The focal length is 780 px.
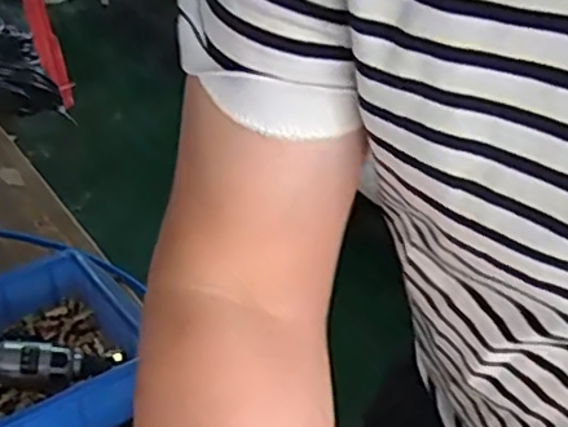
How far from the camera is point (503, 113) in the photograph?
0.836 ft

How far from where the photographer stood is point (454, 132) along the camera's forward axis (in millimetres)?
267

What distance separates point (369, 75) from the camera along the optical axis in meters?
0.27

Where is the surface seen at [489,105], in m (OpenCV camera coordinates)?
(0.064, -0.034, 0.255)

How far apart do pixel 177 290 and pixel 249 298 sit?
3.2 cm

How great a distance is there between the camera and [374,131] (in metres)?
0.29

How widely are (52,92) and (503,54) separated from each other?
1.34m

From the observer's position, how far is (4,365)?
708 mm

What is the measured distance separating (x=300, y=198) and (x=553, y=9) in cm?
12.9

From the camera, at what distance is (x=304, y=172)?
0.32m

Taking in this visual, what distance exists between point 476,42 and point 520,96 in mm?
22

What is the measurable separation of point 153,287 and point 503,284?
6.01 inches

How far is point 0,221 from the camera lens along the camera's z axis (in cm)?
103.2

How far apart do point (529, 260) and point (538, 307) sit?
28mm

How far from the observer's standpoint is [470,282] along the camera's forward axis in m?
0.33

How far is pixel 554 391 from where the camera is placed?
1.118ft

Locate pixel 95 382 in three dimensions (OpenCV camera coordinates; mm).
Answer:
(-166, 148, 666)

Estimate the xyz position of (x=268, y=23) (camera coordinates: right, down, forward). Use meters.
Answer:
(-0.006, -0.067, 0.281)
